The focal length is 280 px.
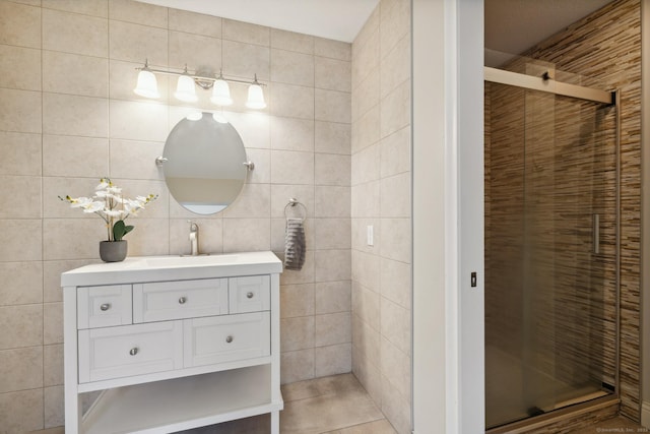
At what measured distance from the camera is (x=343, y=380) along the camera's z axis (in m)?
1.90

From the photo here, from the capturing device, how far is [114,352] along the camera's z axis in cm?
120

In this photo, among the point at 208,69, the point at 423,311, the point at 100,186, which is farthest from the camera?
the point at 208,69

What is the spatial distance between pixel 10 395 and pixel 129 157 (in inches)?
53.9

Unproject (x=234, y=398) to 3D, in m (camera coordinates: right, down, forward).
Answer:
(-0.46, 0.91, 1.40)

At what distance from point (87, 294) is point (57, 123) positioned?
1.00m

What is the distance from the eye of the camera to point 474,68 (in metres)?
1.08

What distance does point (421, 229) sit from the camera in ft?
4.08

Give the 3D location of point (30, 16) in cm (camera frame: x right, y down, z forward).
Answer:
(-155, -105, 146)

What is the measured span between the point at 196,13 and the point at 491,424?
2830mm

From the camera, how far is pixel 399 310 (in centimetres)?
141

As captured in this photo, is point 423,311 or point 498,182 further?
point 498,182

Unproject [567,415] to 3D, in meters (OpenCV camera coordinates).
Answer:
(1.30, 1.06, 1.49)

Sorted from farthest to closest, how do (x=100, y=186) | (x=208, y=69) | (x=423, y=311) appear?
(x=208, y=69)
(x=100, y=186)
(x=423, y=311)

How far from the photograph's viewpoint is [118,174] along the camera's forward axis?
1579 millimetres

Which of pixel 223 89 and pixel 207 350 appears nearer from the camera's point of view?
pixel 207 350

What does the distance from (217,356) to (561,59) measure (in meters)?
2.70

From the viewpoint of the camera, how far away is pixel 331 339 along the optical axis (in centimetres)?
196

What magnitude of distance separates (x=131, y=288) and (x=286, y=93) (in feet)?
4.72

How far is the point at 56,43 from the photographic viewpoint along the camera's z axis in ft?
4.91

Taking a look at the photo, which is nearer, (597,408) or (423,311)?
(423,311)

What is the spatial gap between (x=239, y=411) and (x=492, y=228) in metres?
1.57

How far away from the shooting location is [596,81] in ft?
5.48
